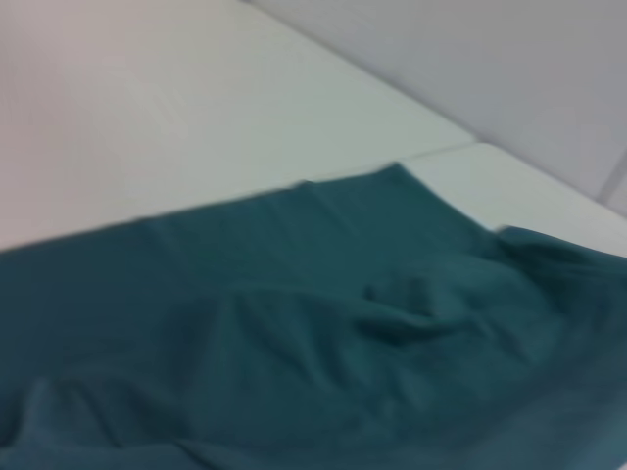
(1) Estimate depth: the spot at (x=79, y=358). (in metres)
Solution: Around 0.351 m.
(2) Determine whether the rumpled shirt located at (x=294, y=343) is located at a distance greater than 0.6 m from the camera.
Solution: Nope
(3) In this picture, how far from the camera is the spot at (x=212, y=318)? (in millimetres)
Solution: It's roughly 415 mm from the lens.
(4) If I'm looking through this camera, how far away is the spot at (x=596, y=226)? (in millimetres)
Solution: Its depth is about 770 mm.
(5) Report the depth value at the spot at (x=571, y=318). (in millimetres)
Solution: Estimated at 541 mm.
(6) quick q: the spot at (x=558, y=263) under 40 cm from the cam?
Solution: Nope
